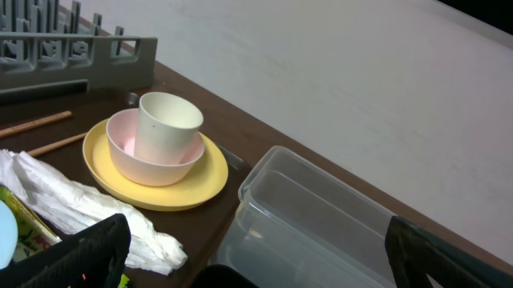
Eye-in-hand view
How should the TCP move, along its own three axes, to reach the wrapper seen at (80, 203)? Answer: Measured from the fingertips in the gripper frame, the wrapper seen at (80, 203) lies 6.5 inches left, 3.2 inches down and 4.9 inches forward.
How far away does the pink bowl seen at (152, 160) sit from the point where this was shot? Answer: Close to 11.9 inches.
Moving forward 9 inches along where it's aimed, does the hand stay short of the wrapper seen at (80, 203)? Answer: No.
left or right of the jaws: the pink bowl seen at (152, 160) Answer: Pretty sure it's left.
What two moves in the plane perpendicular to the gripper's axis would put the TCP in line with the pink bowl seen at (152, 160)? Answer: The sideways and vertical offset from the gripper's axis to the pink bowl seen at (152, 160) is 4.7 inches left and 2.9 inches down.
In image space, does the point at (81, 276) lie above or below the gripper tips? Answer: In the shot, the point at (81, 276) is below the gripper tips.
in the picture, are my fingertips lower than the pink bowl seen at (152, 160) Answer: Yes.
